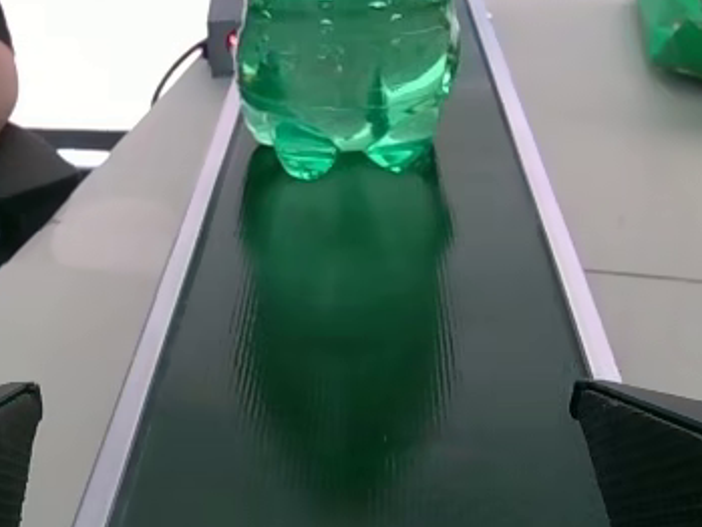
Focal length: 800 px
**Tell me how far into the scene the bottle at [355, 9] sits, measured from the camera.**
225 mm.

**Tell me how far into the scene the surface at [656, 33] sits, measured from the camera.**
436 mm.

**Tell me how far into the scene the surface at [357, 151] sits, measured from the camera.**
238 mm.

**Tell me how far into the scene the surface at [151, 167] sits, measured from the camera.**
394 mm.

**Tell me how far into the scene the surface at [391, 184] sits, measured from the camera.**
233 mm.

